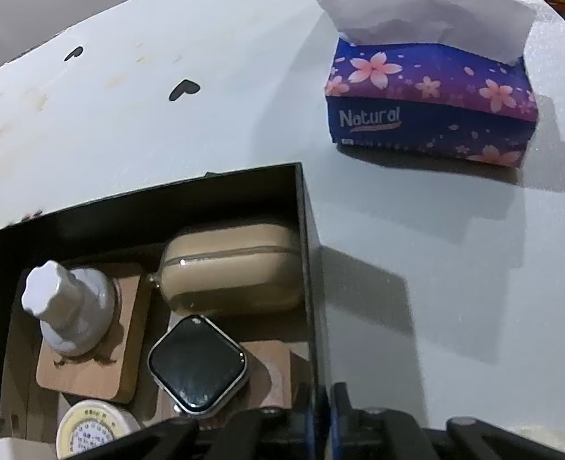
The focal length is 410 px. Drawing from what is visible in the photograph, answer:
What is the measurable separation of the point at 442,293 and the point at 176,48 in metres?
0.313

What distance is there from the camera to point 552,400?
0.492 feet

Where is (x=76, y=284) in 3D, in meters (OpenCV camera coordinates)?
(-0.101, 0.023, 0.183)

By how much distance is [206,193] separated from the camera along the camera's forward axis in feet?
0.593

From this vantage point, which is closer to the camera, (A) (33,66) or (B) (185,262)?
(B) (185,262)

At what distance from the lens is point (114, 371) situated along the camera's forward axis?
17.8 centimetres

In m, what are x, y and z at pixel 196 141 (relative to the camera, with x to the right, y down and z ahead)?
(-0.059, -0.062, 0.276)

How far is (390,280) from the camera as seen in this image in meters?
0.198

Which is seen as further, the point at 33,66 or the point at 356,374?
the point at 33,66

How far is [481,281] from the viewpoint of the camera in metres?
0.188

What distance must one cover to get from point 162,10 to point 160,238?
33.4cm

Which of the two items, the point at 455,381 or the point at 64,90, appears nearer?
the point at 455,381

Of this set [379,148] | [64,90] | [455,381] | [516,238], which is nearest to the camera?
[455,381]

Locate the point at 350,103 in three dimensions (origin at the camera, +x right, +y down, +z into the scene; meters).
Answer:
(0.034, -0.067, 0.207)

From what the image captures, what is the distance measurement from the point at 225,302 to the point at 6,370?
0.498 feet

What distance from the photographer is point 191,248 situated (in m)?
0.180

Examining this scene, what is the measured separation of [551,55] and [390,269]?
0.248 m

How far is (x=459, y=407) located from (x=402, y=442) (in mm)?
112

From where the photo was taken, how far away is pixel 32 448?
6.32 inches

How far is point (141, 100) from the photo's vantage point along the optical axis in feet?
1.042

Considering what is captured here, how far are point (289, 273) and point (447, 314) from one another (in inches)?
3.15

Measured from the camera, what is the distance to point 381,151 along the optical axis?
0.788ft

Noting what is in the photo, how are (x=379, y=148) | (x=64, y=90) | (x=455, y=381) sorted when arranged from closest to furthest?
(x=455, y=381) → (x=379, y=148) → (x=64, y=90)
